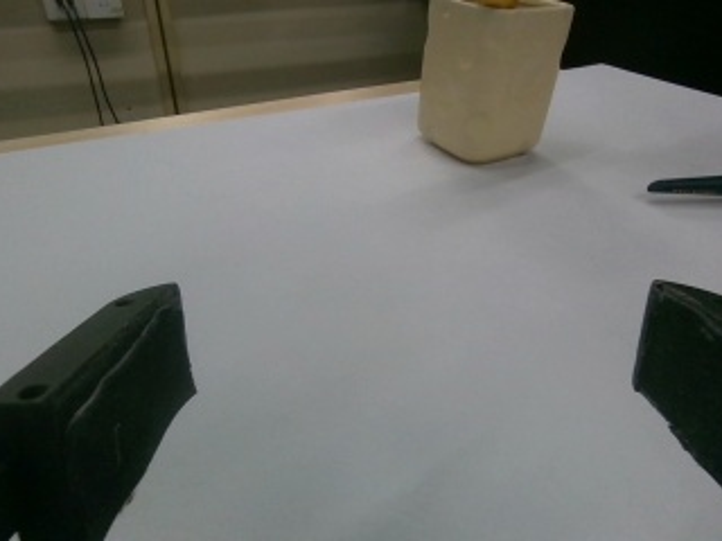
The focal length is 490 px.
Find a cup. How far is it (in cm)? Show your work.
Position in the image: (492, 77)
Edge pixels: (423, 72), (553, 86)
Size in the image = sqrt((553 - 423)^2 + (86 - 72)^2) = 131 px
Real size ≈ 9.6 cm
Depth = focal length * real size / size in the image = 490 * 9.6 / 131 = 35.9 cm
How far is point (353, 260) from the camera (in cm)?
26.9
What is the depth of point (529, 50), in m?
0.330
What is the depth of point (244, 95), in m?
1.538
